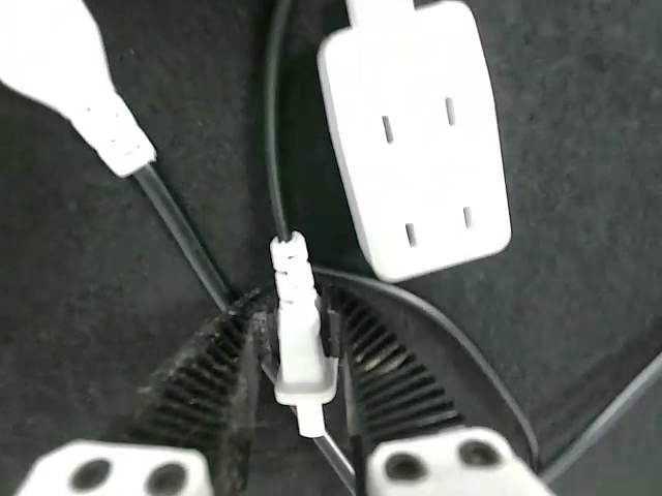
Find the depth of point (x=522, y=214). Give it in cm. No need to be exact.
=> 12
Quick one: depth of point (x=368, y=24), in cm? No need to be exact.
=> 9
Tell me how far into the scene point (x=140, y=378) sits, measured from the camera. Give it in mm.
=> 129
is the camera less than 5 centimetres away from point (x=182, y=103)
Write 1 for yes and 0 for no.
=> 0
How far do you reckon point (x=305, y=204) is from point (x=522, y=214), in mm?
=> 58
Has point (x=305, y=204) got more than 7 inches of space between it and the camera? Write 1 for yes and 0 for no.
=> 0
